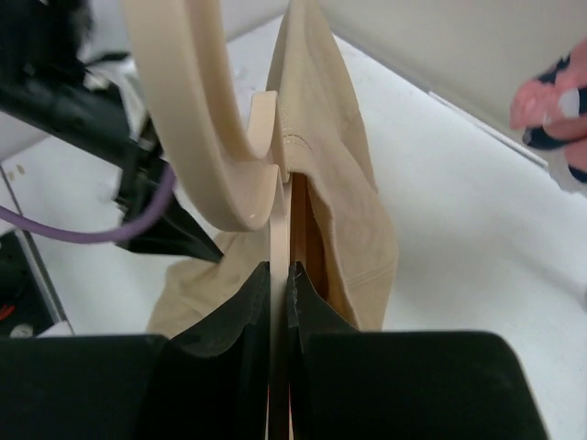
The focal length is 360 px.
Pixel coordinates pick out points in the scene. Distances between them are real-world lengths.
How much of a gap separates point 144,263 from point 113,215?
0.111 meters

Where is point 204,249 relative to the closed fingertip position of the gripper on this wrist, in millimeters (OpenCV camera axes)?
(-70, 3, 151)

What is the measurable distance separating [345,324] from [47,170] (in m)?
0.733

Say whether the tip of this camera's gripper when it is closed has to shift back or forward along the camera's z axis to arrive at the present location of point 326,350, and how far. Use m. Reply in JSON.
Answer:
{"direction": "back", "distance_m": 0.116}

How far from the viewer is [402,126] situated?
0.633 metres

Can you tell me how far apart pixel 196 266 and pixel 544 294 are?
0.470 meters

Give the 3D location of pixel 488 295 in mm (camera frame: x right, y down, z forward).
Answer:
(254, 96, 474)

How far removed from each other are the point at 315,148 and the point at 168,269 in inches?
16.31

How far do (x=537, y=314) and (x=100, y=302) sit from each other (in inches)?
23.09

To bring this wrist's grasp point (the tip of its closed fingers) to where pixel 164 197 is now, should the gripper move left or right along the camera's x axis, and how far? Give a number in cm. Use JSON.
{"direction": "left", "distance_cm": 8.3}

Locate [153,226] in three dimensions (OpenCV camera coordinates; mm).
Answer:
(-107, 3, 273)

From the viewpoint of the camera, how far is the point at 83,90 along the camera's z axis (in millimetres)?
251

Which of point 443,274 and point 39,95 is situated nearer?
point 39,95

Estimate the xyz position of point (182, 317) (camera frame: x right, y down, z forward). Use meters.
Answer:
(-0.150, 0.127, 0.482)

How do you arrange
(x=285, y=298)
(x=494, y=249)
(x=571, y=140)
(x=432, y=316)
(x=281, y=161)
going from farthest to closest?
(x=494, y=249) > (x=432, y=316) > (x=571, y=140) > (x=281, y=161) > (x=285, y=298)

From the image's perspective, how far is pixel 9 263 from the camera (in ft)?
1.756

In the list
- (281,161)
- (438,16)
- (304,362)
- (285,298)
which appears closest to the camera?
(304,362)

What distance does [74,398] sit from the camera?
1.20 inches

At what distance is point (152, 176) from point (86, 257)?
14.94 inches

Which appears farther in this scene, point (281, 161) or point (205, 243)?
point (205, 243)

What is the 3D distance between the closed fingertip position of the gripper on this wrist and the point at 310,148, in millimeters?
58

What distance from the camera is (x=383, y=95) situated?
675 mm

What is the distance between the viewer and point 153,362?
32 mm

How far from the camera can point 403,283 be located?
49.1cm

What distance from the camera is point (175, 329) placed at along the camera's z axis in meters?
0.474

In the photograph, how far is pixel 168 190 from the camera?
24.2 cm
